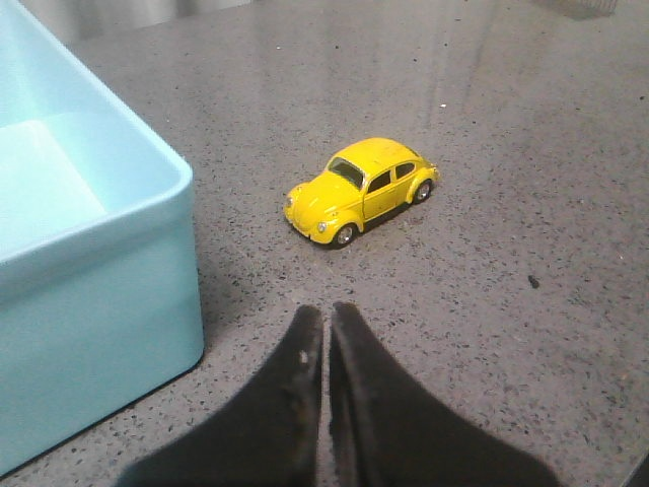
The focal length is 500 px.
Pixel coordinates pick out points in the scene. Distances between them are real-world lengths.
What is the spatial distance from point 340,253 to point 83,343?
0.507ft

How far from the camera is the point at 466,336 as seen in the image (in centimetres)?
25.1

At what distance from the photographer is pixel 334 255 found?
29.8cm

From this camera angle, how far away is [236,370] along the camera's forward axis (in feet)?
0.773

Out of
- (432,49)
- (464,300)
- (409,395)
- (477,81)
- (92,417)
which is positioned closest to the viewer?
(409,395)

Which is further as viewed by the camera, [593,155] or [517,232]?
[593,155]

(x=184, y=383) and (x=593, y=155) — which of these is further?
(x=593, y=155)

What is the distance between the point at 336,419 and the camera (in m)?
0.108

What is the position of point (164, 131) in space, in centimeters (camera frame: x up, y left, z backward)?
(7.4, 12.9, -40.4)

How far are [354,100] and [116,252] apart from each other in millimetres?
326

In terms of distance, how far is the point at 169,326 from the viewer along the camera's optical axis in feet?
0.672

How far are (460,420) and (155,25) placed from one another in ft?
2.066

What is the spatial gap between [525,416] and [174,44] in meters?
0.501

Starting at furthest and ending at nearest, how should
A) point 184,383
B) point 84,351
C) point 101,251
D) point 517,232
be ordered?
point 517,232
point 184,383
point 84,351
point 101,251

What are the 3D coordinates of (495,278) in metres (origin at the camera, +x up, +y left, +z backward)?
(-0.031, -0.096, -0.282)

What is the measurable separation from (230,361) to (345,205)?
109 mm

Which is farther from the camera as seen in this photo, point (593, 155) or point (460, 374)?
point (593, 155)

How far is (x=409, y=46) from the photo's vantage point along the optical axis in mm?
557

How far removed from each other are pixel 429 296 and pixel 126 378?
15.4 cm

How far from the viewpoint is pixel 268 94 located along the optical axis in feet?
1.506

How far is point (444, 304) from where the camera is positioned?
267 mm

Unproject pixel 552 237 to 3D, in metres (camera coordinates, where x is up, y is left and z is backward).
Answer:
(-0.009, -0.140, -0.310)

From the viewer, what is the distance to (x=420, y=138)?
15.84 inches
